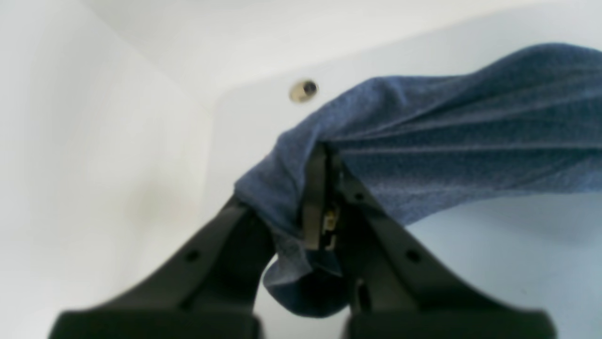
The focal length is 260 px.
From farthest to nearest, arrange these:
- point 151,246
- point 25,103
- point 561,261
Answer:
point 151,246 → point 25,103 → point 561,261

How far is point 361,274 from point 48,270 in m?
0.609

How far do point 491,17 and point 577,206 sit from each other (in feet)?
1.142

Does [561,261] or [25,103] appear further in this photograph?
[25,103]

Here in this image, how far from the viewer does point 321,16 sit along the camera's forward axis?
550 millimetres

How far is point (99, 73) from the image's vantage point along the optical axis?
1.794 ft

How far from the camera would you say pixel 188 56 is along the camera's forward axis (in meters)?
0.638

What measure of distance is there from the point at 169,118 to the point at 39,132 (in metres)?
0.265

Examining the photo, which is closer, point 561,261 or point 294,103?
point 561,261

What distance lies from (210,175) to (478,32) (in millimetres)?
572

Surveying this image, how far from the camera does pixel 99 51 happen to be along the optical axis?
0.549 meters

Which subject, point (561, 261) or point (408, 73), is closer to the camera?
point (561, 261)

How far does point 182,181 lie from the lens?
0.691 metres

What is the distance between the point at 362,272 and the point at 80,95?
66.9cm

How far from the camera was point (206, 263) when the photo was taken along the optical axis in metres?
0.062

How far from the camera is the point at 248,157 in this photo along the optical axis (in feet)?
1.708

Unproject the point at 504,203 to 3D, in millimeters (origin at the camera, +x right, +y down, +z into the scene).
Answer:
(259, 41, 331)

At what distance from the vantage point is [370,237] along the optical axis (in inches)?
2.91

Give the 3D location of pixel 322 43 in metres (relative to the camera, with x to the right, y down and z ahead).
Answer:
(0.039, -0.301, 0.595)

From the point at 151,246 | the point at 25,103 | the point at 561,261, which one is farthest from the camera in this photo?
the point at 151,246

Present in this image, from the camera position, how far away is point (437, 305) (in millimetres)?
50

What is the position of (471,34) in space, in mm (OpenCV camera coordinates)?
(294, -243, 448)

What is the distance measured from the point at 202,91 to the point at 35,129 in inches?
14.56
